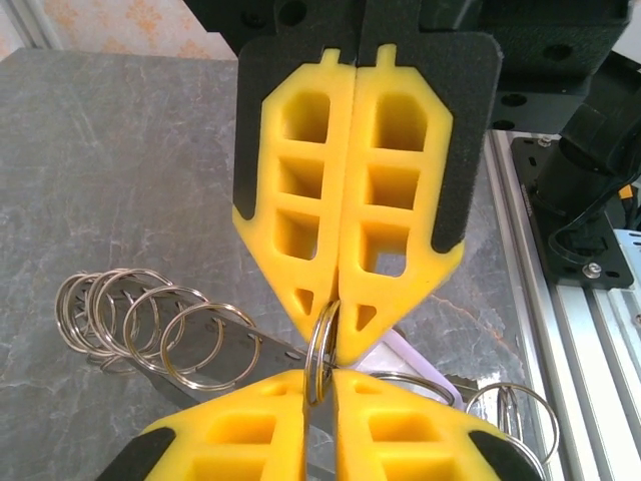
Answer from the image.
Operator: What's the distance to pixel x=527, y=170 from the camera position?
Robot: It's about 42.3cm away.
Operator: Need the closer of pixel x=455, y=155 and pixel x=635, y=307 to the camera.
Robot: Pixel x=455, y=155 is closer to the camera.
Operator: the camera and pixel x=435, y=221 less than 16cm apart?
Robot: yes
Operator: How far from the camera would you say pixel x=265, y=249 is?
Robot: It's 9.1cm away.
